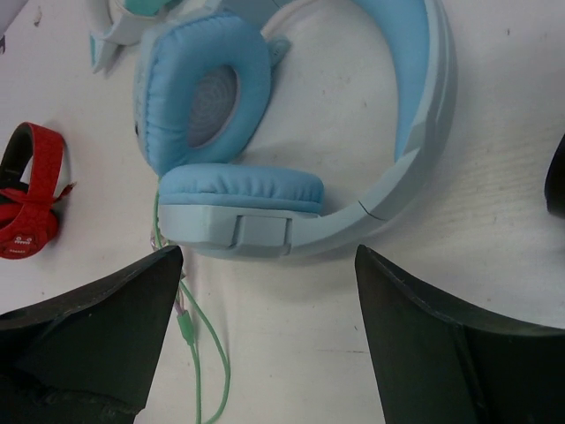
1. If the arm drove the camera straight at either of the padded cup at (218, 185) or the headphones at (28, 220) at the same speed, which would leave less time to stop before impact?
the padded cup
2. If a laser pointer held at the padded cup put its dot on the headphones, in which direction across the image was it shining, right or left?
left
3. To look directly at the headphones, should a person facing the camera head-on turn right or left?
right
